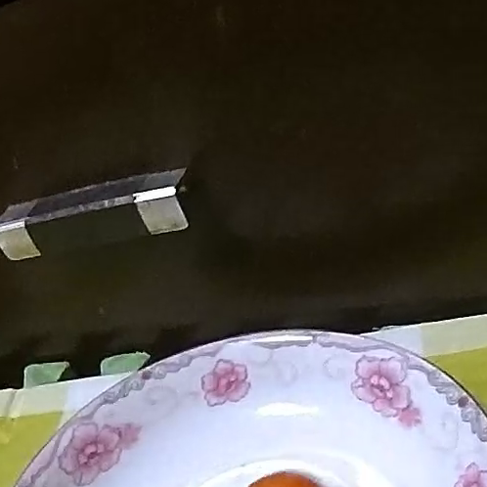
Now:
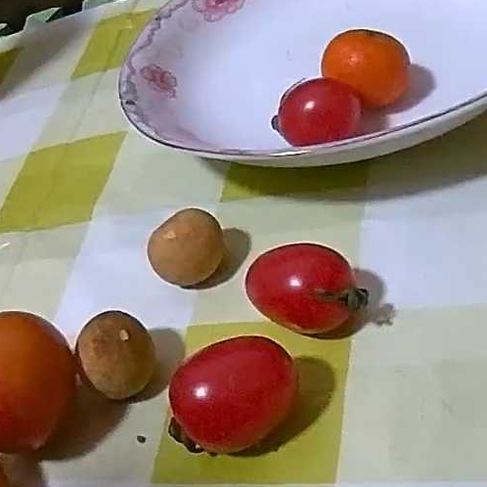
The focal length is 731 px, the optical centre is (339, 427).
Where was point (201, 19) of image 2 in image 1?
[71, 483]
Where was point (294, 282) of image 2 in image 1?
out of view
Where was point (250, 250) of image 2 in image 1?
out of view
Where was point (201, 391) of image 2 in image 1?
out of view
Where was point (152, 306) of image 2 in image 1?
out of view
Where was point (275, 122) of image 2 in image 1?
out of view
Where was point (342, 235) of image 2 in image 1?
out of view
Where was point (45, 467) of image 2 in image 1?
out of view
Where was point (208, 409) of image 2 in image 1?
out of view
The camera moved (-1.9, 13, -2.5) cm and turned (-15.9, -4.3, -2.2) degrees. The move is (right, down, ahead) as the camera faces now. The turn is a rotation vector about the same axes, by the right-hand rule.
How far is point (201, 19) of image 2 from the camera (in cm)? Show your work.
Same point in image 1: (71, 483)
Lens distortion: too large to triangulate
Estimated depth ≈ 29.3 cm
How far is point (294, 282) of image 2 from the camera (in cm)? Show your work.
Same point in image 1: out of view, so can't triangulate
Estimated depth ≈ 20.5 cm
